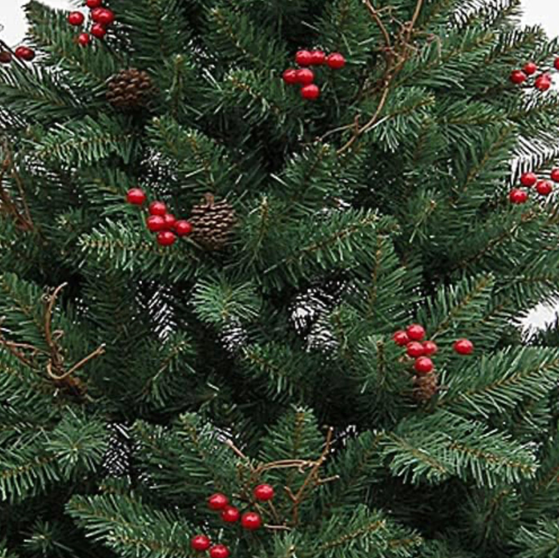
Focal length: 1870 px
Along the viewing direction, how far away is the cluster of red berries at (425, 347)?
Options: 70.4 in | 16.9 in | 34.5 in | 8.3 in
70.4 in
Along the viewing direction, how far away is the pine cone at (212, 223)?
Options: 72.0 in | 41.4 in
72.0 in
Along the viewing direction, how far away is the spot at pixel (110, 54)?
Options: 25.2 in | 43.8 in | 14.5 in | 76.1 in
76.1 in
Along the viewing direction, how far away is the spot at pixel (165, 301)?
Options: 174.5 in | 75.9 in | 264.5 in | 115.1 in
75.9 in
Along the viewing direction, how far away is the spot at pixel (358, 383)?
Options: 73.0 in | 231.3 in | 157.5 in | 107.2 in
73.0 in
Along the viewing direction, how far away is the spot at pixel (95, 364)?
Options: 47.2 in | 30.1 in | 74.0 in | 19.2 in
74.0 in
